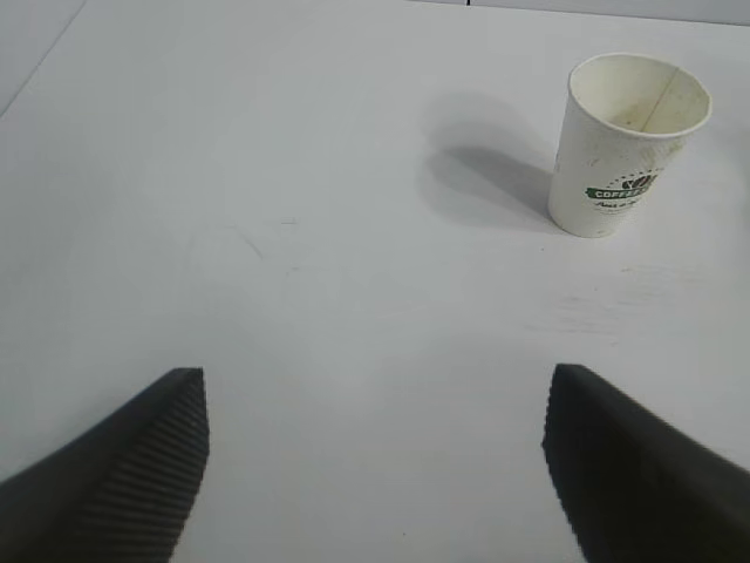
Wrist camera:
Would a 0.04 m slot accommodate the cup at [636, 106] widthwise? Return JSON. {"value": false}
